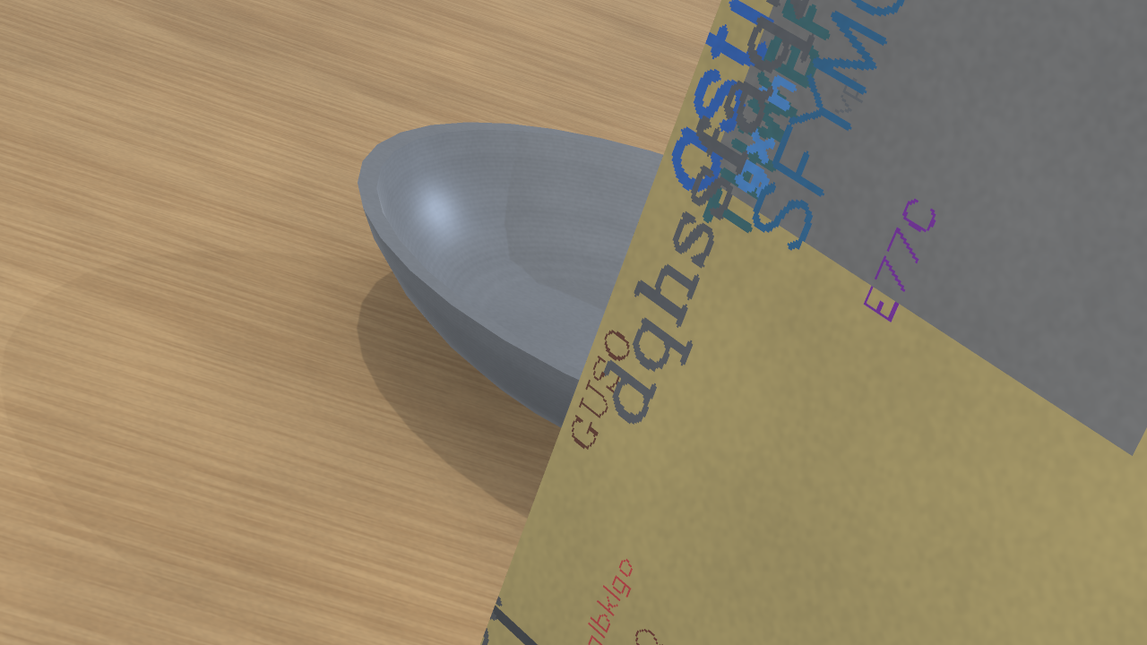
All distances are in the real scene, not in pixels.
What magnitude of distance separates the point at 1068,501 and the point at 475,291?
19.7 cm

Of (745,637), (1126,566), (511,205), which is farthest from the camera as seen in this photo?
(511,205)

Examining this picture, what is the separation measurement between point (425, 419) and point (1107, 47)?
0.560ft

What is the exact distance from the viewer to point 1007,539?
122 mm

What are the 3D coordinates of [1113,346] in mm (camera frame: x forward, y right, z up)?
(116, 33, -1)

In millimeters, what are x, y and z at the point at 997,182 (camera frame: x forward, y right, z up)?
(121, 27, 9)

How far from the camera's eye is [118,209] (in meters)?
0.304

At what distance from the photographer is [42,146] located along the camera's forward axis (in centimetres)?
31.6

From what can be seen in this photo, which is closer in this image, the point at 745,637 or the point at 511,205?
the point at 745,637

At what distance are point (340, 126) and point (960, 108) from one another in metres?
0.261

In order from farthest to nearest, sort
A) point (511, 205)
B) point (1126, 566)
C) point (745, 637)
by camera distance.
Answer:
point (511, 205)
point (745, 637)
point (1126, 566)

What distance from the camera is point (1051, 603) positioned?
0.120 m

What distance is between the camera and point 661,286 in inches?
5.54

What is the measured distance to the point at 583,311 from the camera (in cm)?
31.9

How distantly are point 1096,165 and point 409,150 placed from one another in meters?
0.205

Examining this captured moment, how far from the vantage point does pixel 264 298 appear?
29.2 cm

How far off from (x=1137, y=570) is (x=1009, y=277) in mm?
20

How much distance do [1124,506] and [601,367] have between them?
0.044m

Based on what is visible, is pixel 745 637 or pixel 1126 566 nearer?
pixel 1126 566

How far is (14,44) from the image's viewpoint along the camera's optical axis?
0.354 m

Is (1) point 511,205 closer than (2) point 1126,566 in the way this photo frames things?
No

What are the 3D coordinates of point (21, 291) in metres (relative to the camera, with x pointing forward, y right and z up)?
(0.268, -0.078, 0.004)

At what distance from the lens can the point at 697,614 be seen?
0.140 metres
